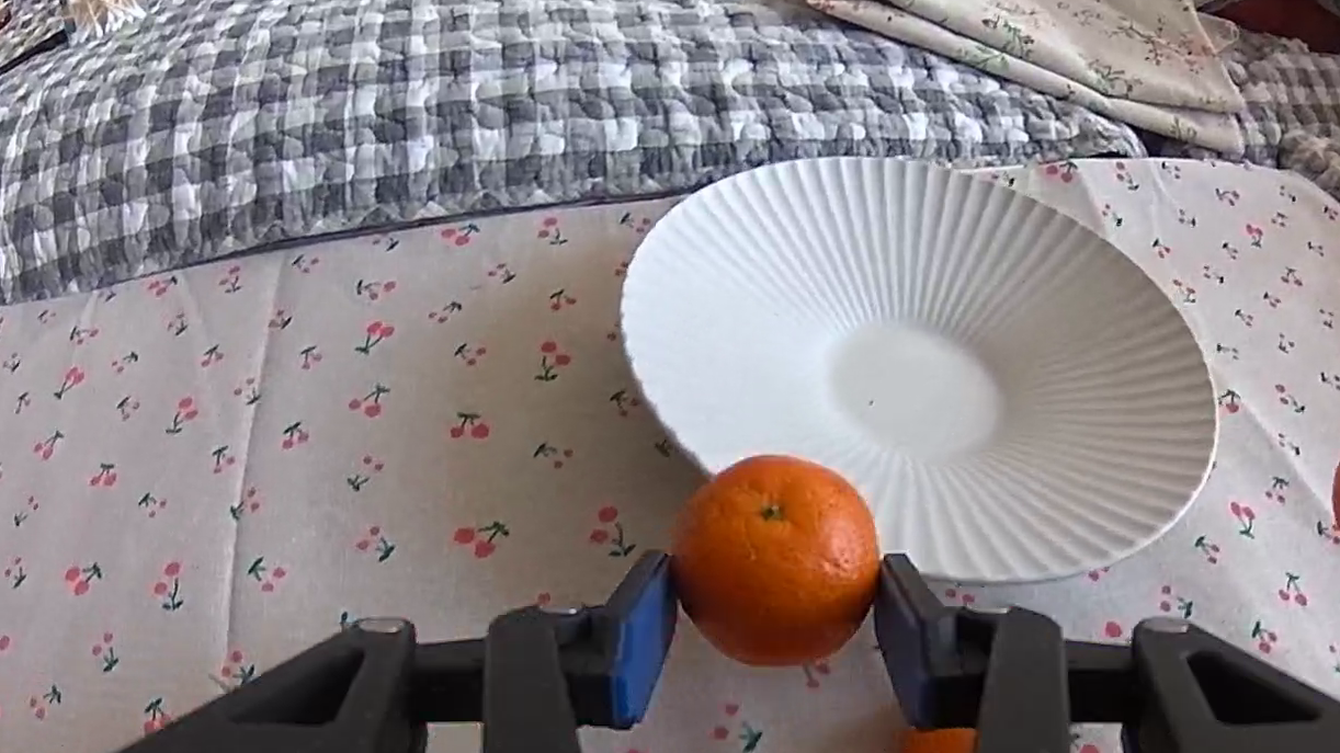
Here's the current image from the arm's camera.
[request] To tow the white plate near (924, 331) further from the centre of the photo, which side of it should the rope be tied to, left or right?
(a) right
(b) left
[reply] a
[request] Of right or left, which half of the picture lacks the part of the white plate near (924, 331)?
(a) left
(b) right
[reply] a
